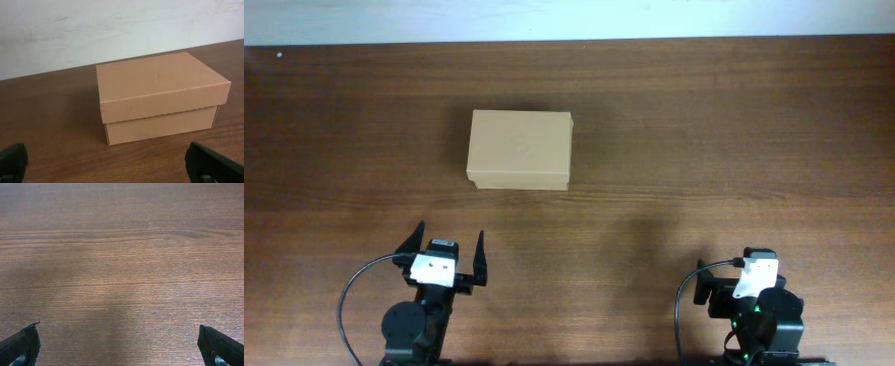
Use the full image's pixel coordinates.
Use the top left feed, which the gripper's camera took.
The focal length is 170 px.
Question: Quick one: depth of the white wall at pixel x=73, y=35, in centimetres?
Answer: 54.8 centimetres

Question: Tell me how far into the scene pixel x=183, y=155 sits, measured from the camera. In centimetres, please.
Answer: 27.2 centimetres

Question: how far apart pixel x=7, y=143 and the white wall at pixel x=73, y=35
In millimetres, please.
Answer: 384 millimetres

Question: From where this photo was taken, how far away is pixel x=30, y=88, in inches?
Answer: 19.5 inches

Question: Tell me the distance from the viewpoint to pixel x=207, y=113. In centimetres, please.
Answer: 28.7 centimetres

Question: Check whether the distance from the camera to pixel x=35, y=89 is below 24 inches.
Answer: yes

